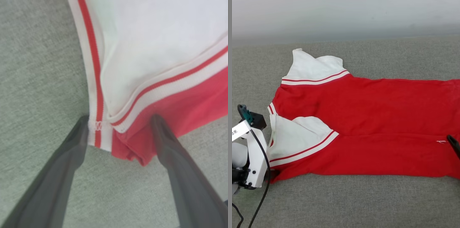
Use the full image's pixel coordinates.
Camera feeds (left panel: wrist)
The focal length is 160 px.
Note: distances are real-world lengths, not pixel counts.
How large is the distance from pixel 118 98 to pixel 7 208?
0.383ft

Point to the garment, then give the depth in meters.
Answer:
(210, 79), 0.095 meters

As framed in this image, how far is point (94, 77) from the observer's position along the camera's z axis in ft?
0.296

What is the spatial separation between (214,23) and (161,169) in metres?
0.110

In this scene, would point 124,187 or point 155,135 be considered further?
point 124,187

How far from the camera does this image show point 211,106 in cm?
10.5

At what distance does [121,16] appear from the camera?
8.0 centimetres

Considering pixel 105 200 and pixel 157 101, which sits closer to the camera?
pixel 157 101

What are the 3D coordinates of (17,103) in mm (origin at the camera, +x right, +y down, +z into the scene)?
(-56, -6, 94)

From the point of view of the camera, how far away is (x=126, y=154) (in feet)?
0.359

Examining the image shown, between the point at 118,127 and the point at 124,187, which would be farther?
the point at 124,187

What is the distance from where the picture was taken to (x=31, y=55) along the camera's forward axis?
8.6cm

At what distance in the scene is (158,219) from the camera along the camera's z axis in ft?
0.499

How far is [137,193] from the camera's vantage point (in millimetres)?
131

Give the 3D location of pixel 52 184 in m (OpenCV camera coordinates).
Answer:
(-0.025, 0.029, 0.066)

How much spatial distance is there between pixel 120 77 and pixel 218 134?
0.096 meters

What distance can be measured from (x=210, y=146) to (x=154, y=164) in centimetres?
5.1

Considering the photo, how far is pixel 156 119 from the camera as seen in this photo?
0.316ft
